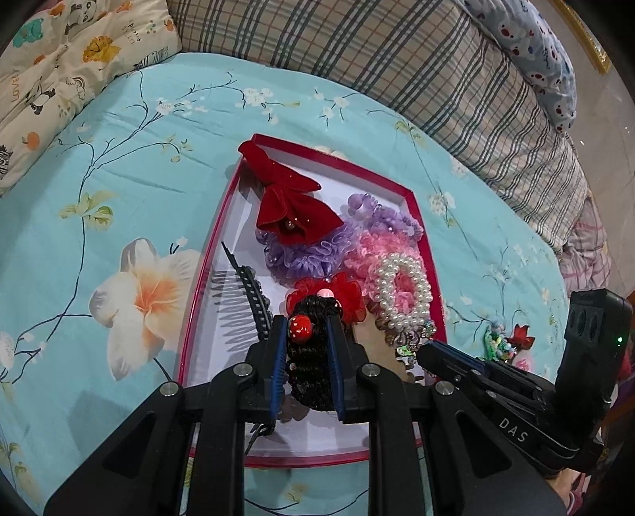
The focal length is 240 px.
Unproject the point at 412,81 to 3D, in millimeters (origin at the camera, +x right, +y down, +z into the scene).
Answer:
(190, -318, 321)

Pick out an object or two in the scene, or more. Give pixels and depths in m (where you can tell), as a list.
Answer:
- red flower (341, 293)
- pearl ring (401, 293)
- red velvet bow (289, 206): 0.176 m
- plaid bolster (436, 79): 0.305 m
- turquoise floral sheet (118, 178): 0.181 m
- red bead (300, 324): 0.116 m

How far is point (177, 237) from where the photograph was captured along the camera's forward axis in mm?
180

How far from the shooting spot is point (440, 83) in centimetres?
30.8

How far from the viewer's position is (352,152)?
0.31 m

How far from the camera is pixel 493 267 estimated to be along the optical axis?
332mm

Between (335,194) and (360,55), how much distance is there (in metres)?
0.29

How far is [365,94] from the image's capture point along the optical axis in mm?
365

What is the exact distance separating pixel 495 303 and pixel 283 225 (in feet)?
1.15

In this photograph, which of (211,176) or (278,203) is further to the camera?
(211,176)

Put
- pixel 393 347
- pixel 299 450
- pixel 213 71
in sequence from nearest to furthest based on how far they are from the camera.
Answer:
pixel 299 450 → pixel 393 347 → pixel 213 71

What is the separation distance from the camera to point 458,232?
1.118 feet

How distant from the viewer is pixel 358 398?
69 mm

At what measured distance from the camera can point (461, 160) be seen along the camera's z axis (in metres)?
0.43

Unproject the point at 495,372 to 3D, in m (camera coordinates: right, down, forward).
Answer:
(0.139, 0.082, 0.125)

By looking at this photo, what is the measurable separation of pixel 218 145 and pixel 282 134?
0.276 feet

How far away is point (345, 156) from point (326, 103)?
0.11m

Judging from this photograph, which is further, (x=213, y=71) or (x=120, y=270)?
(x=213, y=71)
